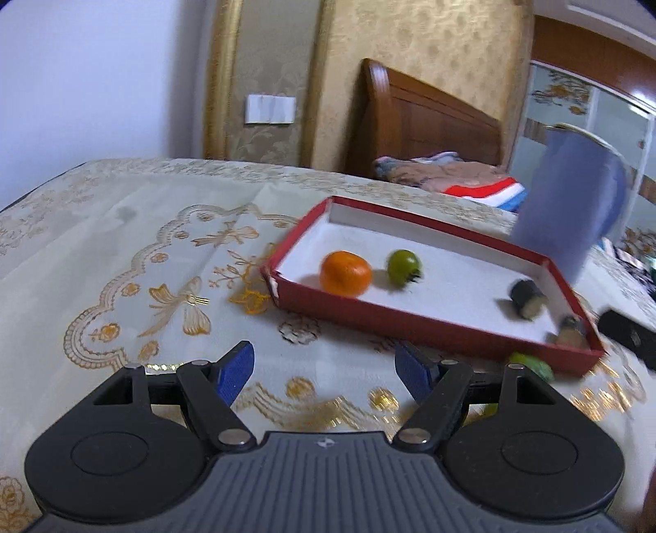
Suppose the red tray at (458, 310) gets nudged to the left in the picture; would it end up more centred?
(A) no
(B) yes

(B) yes

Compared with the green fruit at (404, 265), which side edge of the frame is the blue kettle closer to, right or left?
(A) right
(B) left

(A) right

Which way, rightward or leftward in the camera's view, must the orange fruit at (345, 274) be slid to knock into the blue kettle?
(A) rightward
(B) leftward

(A) rightward

